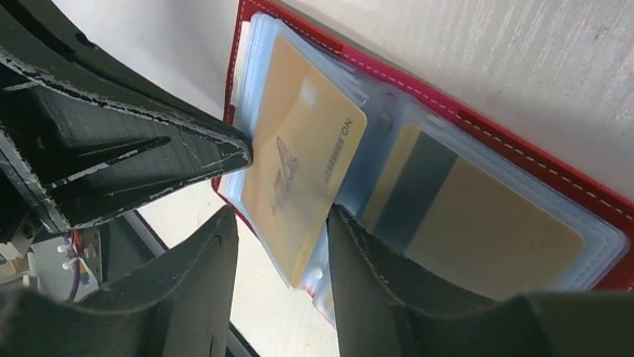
<question>Suppose the thin credit card @ x=434, y=207 is to be moved into the tan card @ x=311, y=126's column of the photo. Is the needed shift toward the left?
Options: no | yes</question>
<answer>yes</answer>
<question>For the slowest grab of the red cover @ x=610, y=207, should the gripper parked at the right or left edge of the picture be used?
Options: right | left</question>
<answer>left</answer>
<question>As a diptych made by cutting this image in two, which panel omits the thin credit card @ x=434, y=207, left or right?
Options: left | right</question>
<answer>left</answer>
<question>Does the part of the red cover @ x=610, y=207 lie within pixel columns width / 2 to width?
Options: no | yes</question>
<answer>yes</answer>
